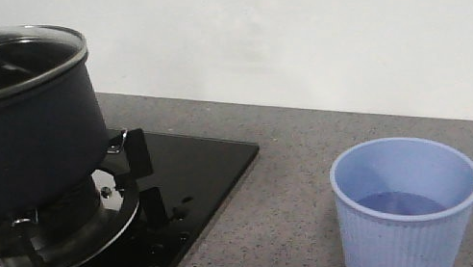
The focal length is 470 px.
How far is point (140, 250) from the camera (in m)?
0.386
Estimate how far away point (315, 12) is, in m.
0.513
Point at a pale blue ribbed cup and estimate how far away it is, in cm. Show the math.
Location: (399, 255)
Endpoints: (336, 208), (456, 253)
Size in pixels = √((456 − 336)² + (253 − 208)²) = 128 px
Physical size ≈ 7.2 cm
Depth = focal length × physical size / size in pixels = 470 × 7.2 / 128 = 26.4 cm
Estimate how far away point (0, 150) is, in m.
0.299
